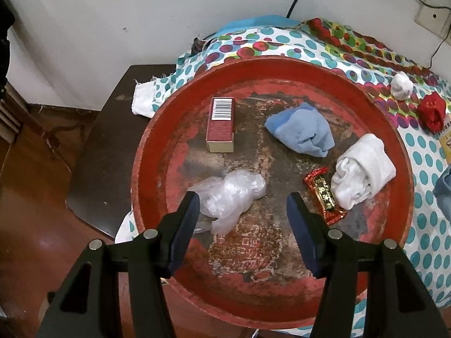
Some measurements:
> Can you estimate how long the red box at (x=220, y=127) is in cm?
6.8 cm.
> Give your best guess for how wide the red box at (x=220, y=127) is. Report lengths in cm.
3.0 cm.
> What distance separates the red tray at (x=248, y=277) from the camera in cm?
16.7 cm.
